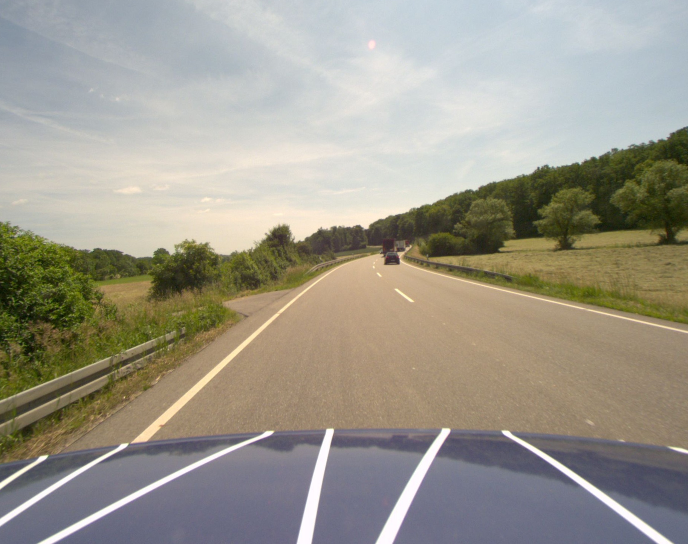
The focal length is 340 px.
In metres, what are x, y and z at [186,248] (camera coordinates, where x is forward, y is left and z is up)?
(18.29, 8.63, 1.28)

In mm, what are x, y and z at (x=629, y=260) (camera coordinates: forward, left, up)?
(38833, -30961, 1341)

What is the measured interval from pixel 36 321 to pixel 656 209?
80848mm

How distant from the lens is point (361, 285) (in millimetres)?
16948

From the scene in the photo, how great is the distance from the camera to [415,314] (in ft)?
30.1

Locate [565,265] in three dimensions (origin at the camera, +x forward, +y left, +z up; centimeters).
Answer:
(3818, -2381, 78)

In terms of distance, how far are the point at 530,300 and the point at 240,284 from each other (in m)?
17.9

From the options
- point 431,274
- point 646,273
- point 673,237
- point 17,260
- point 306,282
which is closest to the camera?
point 17,260

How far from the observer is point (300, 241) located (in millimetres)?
42547

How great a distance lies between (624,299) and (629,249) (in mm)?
55132

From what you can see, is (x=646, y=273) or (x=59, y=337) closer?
(x=59, y=337)

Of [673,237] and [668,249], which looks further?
[673,237]

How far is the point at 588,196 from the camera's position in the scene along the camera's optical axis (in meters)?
69.3

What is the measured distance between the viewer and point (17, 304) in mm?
6785

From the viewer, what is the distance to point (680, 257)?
121ft

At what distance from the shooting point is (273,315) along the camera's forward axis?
9.66m

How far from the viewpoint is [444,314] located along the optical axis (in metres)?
9.00

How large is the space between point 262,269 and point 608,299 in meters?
23.3

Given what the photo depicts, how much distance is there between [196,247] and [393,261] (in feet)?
81.2

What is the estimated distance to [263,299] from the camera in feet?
43.8

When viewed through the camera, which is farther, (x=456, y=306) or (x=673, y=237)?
(x=673, y=237)

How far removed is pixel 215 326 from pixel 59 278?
407cm

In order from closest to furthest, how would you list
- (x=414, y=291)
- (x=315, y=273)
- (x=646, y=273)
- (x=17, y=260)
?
(x=17, y=260), (x=414, y=291), (x=315, y=273), (x=646, y=273)
